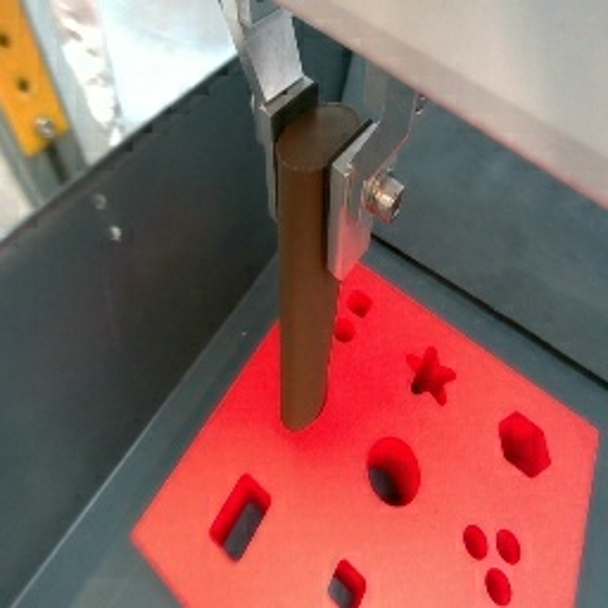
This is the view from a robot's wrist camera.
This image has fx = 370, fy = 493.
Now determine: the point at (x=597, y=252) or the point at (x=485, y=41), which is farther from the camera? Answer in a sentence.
The point at (x=597, y=252) is the farther one.
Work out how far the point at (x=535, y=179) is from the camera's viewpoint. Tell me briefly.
About 0.338 m from the camera.
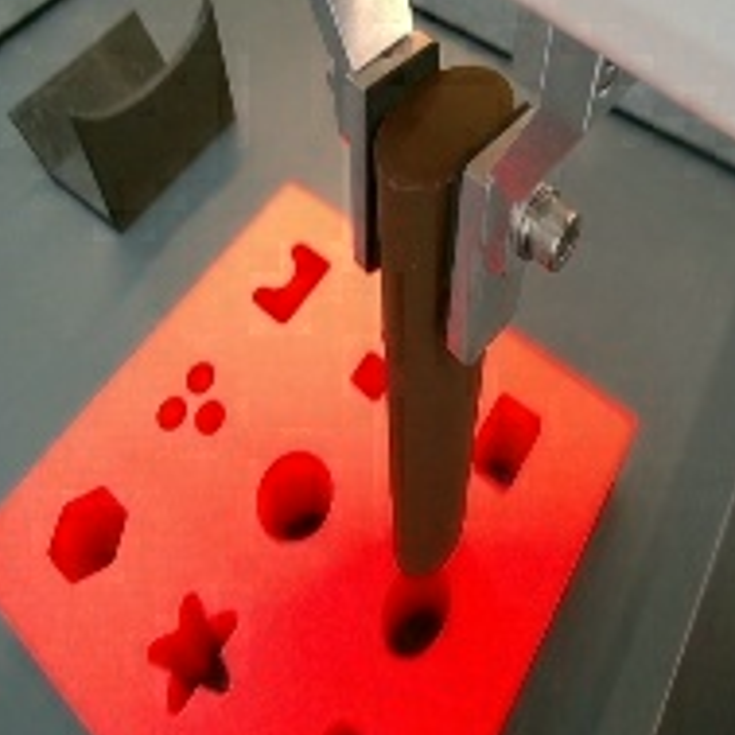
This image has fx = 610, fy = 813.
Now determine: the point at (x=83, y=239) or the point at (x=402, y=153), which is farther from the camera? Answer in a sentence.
The point at (x=83, y=239) is the farther one.
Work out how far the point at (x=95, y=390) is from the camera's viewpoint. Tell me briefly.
About 0.380 m from the camera.
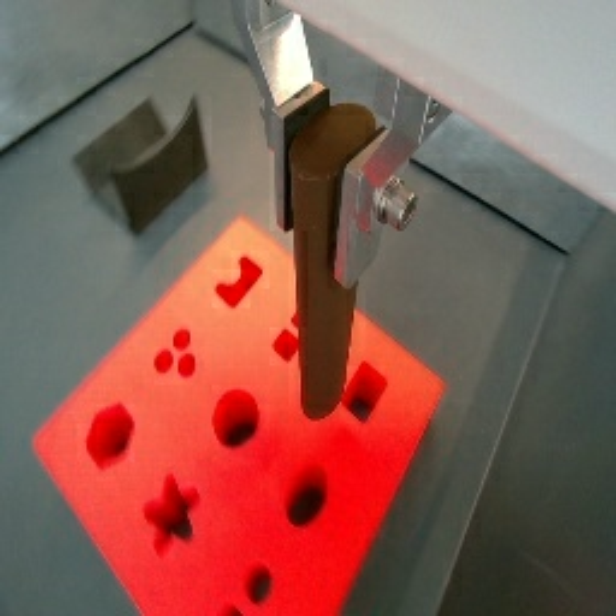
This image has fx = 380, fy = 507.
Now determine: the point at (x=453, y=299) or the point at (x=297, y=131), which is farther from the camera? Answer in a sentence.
The point at (x=453, y=299) is the farther one.
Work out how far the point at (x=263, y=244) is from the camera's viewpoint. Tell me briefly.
About 0.365 m from the camera.
